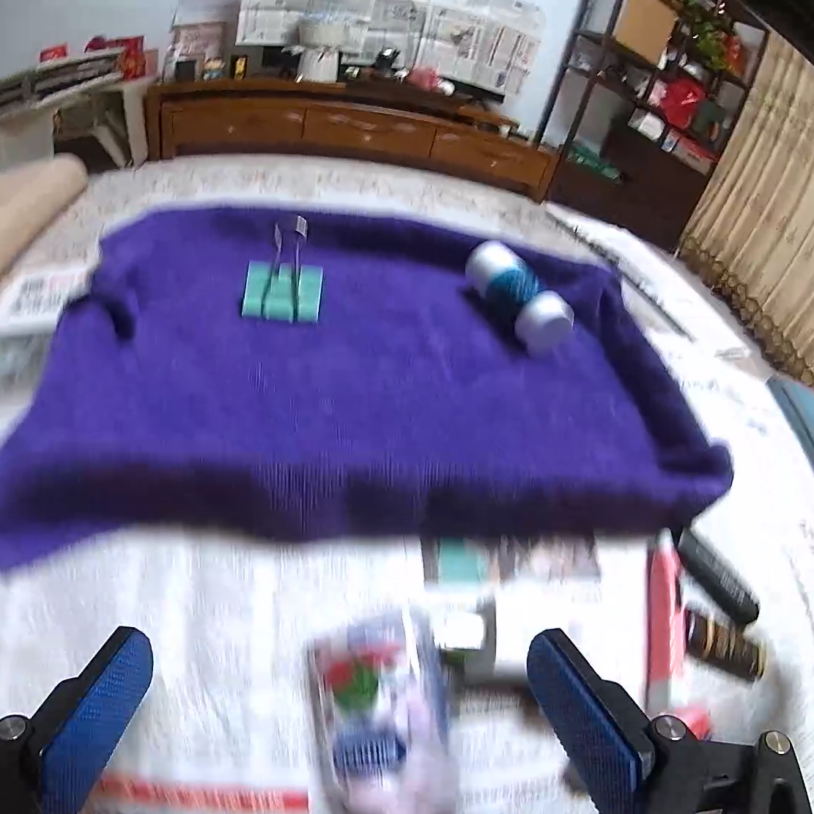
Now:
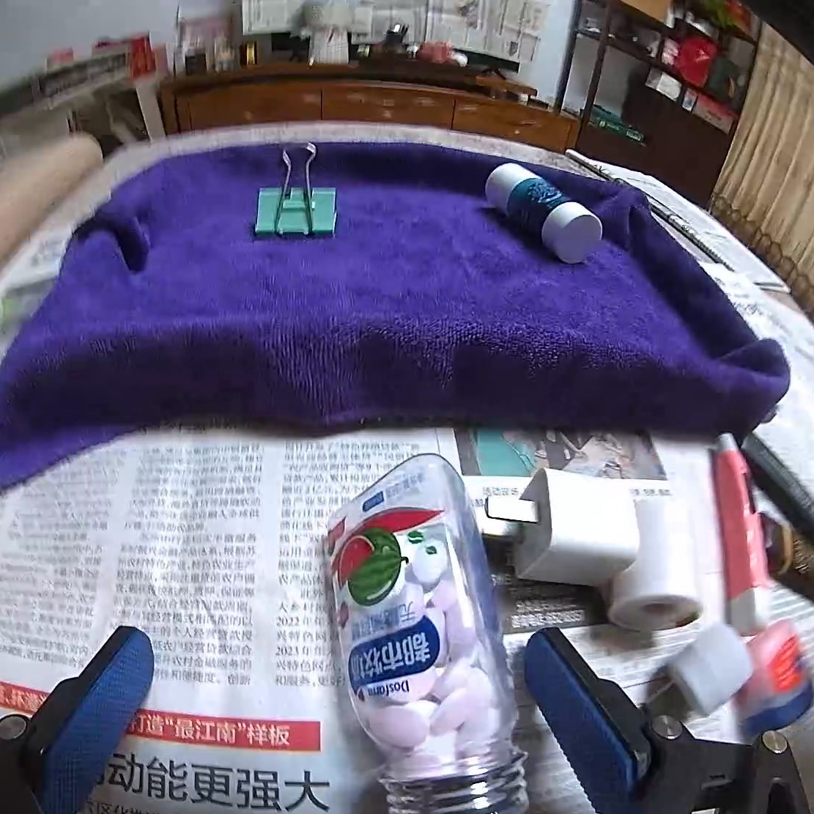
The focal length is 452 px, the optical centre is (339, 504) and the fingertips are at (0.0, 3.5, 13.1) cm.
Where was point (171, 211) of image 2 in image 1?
[160, 276]
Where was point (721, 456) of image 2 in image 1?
[656, 556]
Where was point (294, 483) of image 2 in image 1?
[282, 591]
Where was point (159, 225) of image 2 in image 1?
[148, 293]
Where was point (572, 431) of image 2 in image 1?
[524, 536]
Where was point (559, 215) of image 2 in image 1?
[534, 313]
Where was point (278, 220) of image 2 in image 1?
[265, 299]
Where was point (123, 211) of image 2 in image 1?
[117, 285]
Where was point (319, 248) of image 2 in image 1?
[303, 338]
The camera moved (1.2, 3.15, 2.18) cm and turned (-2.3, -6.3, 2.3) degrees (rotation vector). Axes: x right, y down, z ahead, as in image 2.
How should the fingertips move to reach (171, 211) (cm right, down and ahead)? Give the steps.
Same point in image 1: (160, 276)
Lens distortion: too large to triangulate
Depth by eye ≈ 20.9 cm
Right of the camera ≈ -9.8 cm
Down from the camera ≈ -17.1 cm
From the fingertips = (right, down, depth) − fingertips = (-9.8, -17.1, 20.9) − (0.0, 3.5, 13.1) = (-9.8, -20.6, 7.8) cm
Between the fingers? no
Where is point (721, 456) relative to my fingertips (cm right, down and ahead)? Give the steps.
Same point in image 1: (656, 556)
Lens distortion: too large to triangulate
Depth by eye ≈ 13.9 cm
Right of the camera ≈ 16.1 cm
Down from the camera ≈ -2.0 cm
From the fingertips = (right, down, depth) − fingertips = (16.1, -2.0, 13.9) − (0.0, 3.5, 13.1) = (16.1, -5.5, 0.8) cm
Between the fingers? no
